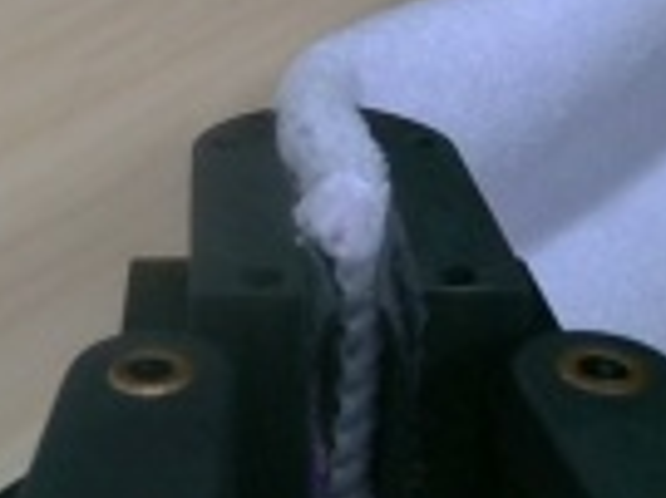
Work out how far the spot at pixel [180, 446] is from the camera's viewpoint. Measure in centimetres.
I'd say 6.4 centimetres.
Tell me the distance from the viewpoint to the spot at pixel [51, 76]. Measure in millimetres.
It's roughly 378 millimetres from the lens.
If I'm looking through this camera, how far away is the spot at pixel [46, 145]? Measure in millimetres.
It's about 354 millimetres away.
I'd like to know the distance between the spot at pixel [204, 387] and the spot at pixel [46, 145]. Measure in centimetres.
I'd say 30.1 centimetres.
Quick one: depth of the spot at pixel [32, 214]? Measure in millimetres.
Around 330 millimetres.
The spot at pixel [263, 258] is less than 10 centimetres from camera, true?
yes
